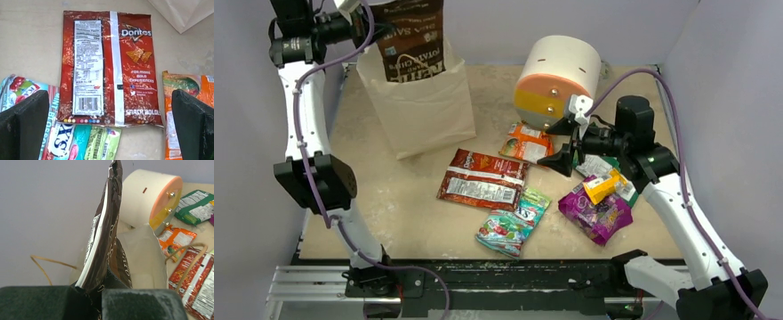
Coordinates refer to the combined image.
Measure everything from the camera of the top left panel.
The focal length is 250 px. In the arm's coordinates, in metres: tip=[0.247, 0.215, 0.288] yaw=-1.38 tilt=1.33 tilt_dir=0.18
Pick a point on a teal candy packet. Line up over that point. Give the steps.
Teal candy packet: at (55, 133)
Going straight down, the gripper lands at: (105, 148)
Offset right in the image ≈ -0.079 m
Offset up in the image ≈ 0.020 m
Image right, in the arm's axes = (cos(yaw), sin(yaw)) = (cos(-1.38), sin(-1.38)) = (0.190, -0.982)
Image up, in the arm's axes = (-sin(yaw), cos(yaw)) = (0.982, 0.190)
Move = offset right × image right + offset up × image up = -0.079 × (0.190, -0.982) + 0.020 × (0.982, 0.190) = (0.005, 0.081) m
Target = tip + move = (0.247, 0.215) + (0.005, 0.081) = (0.252, 0.296) m
Length of the move = √(0.005² + 0.081²) = 0.081 m
Already lined up (within 0.02 m)? 0.081 ≥ 0.02, so no
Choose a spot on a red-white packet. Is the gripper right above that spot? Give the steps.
Red-white packet: at (110, 68)
Going straight down, the gripper lands at: (105, 148)
Offset right in the image ≈ 0.010 m
Offset up in the image ≈ 0.137 m
Image right, in the arm's axes = (cos(yaw), sin(yaw)) = (cos(-1.38), sin(-1.38)) = (0.190, -0.982)
Image up, in the arm's axes = (-sin(yaw), cos(yaw)) = (0.982, 0.190)
Move = offset right × image right + offset up × image up = 0.010 × (0.190, -0.982) + 0.137 × (0.982, 0.190) = (0.136, 0.016) m
Target = tip + move = (0.247, 0.215) + (0.136, 0.016) = (0.383, 0.231) m
Length of the move = √(0.136² + 0.016²) = 0.137 m
Lined up (within 0.02 m)? 0.137 ≥ 0.02, so no
